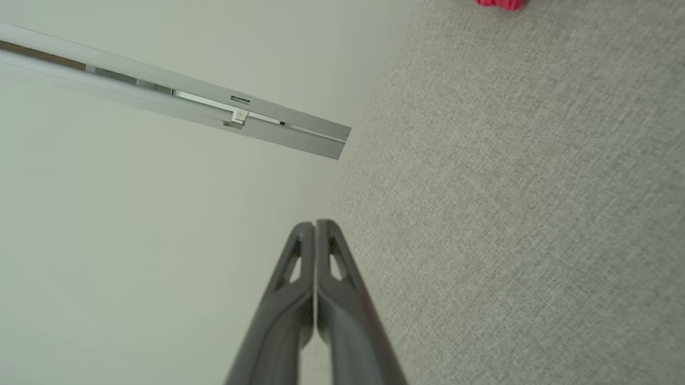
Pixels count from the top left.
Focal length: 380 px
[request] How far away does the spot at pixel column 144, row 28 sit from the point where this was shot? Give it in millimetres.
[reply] 612
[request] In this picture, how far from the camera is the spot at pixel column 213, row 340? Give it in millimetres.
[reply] 1033
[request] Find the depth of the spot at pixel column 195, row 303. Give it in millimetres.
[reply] 949
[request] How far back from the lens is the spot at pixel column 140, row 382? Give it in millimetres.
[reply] 1070
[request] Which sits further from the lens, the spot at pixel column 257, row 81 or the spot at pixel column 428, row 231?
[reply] spot at pixel column 257, row 81
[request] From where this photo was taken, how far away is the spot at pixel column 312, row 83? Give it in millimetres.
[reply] 718
